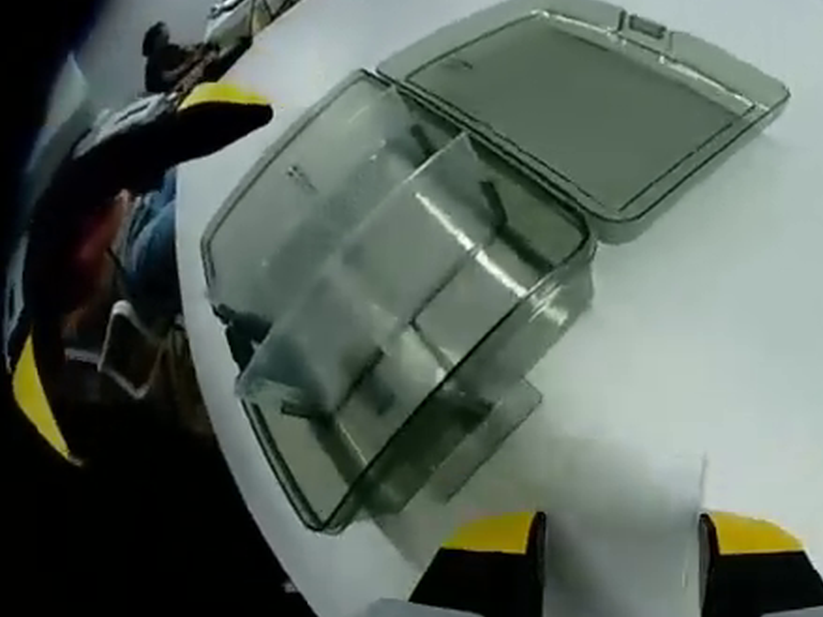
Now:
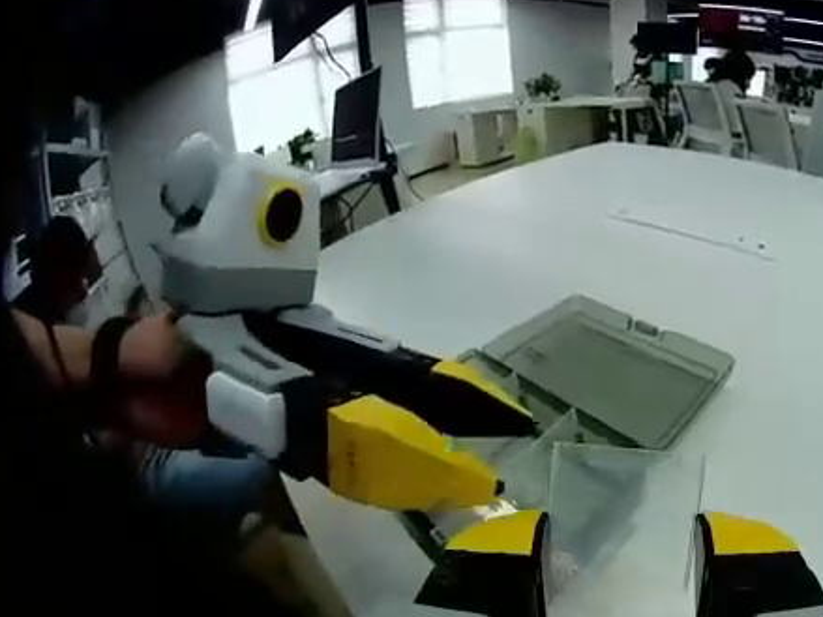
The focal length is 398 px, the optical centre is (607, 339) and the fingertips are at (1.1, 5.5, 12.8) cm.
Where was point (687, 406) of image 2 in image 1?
[692, 152]
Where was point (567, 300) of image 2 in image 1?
out of view
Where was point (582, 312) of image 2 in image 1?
[550, 8]
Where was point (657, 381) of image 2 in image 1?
[655, 106]
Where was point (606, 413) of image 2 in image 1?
[550, 153]
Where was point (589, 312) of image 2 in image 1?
[561, 7]
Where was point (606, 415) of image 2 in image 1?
[549, 156]
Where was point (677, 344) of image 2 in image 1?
[696, 54]
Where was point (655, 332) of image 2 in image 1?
[660, 34]
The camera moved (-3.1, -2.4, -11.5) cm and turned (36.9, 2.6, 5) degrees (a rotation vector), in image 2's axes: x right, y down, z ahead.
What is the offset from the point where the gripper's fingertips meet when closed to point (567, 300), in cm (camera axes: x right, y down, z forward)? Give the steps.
Match in image 1: out of view, so can't triangulate
Depth by eye ≈ 36.7 cm
Right of the camera = (x − centre x) × depth ÷ focal length = (567 − 607) × 36.7 ÷ 398 = -3.7 cm
Down from the camera = (y − centre y) × depth ÷ focal length = (300 − 339) × 36.7 ÷ 398 = -3.6 cm
Offset = (right, down, depth) − fingertips = (-3.7, -3.6, 36.7) − (1.1, 5.5, 12.8) = (-4.8, -9.1, 23.9) cm
If I closed now, would that point be between the fingertips? no
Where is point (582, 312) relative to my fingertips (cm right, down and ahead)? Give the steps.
Match in image 1: (550, 8)
Lens distortion: too large to triangulate
Depth by eye ≈ 36.7 cm
Right of the camera = (x − centre x) × depth ÷ focal length = (582 − 607) × 36.7 ÷ 398 = -2.3 cm
Down from the camera = (y − centre y) × depth ÷ focal length = (312 − 339) × 36.7 ÷ 398 = -2.5 cm
Offset = (right, down, depth) − fingertips = (-2.3, -2.5, 36.7) − (1.1, 5.5, 12.8) = (-3.4, -8.0, 23.9) cm
If I closed now, would that point be between the fingertips? no
